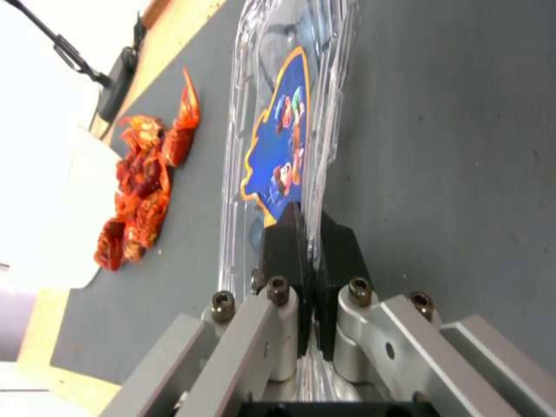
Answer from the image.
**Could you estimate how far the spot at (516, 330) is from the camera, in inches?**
Roughly 4.5 in.

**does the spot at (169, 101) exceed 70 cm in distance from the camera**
No.

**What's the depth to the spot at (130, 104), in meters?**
Roughly 0.605 m.

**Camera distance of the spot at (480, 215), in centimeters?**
Roughly 13.2 cm.

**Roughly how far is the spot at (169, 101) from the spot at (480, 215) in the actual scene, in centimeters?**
Roughly 43.1 cm.

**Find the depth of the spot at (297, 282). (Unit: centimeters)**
Roughly 9.5 cm.

